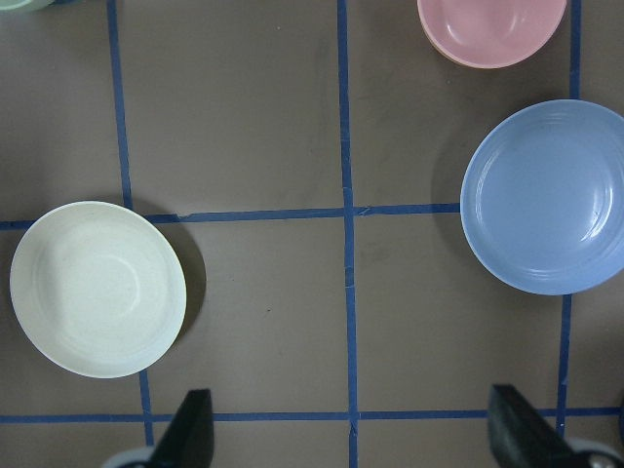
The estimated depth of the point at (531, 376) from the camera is 0.51 meters.
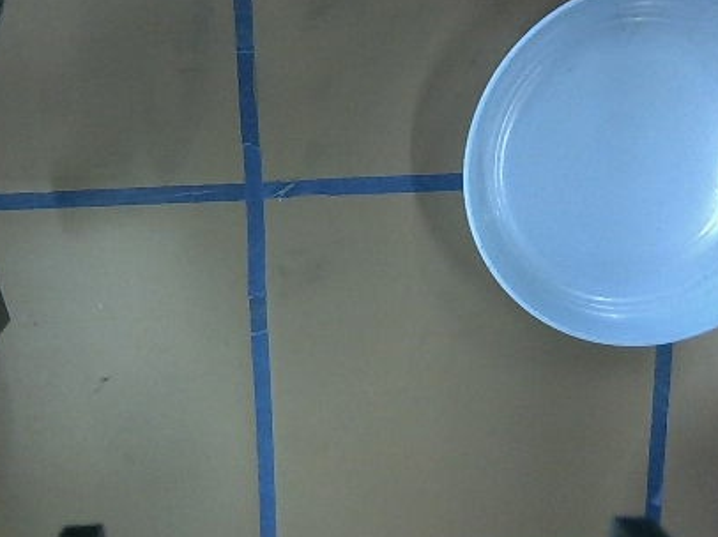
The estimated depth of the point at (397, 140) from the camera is 0.46 meters.
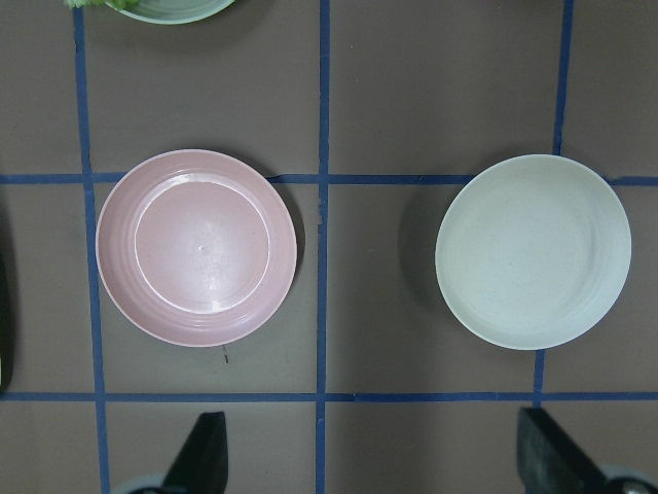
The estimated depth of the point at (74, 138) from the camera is 0.49 meters.
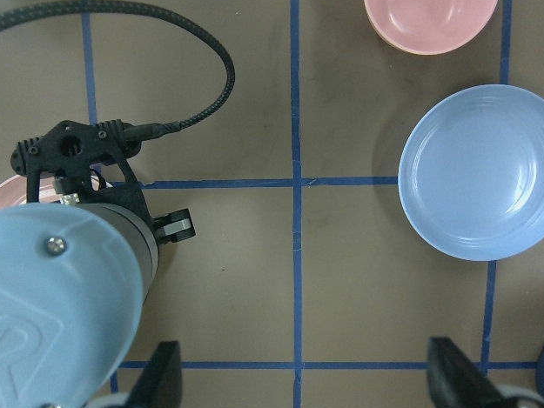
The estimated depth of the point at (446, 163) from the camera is 0.47 meters.
